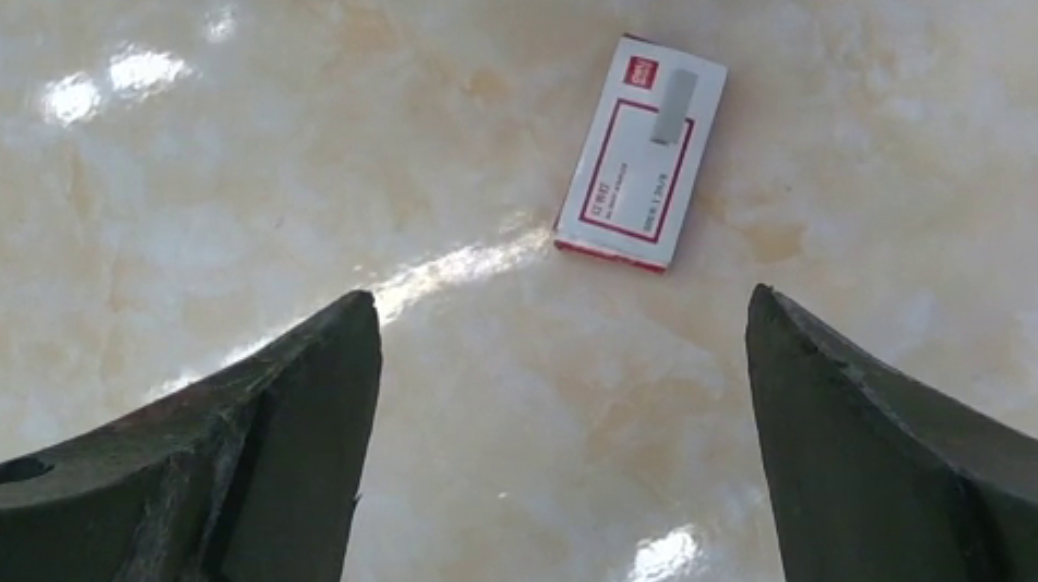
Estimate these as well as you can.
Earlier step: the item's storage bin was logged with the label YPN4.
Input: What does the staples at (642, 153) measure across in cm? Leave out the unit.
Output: 3.7
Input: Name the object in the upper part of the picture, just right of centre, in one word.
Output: Box
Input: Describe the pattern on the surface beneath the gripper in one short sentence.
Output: The surface has a mottled, marble-like pattern of cream, white and tan.
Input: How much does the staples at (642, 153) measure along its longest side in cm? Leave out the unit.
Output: 7.2
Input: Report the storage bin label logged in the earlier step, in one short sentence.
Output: The storage bin label was YPN4.
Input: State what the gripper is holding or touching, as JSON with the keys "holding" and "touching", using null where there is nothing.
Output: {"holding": null, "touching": null}
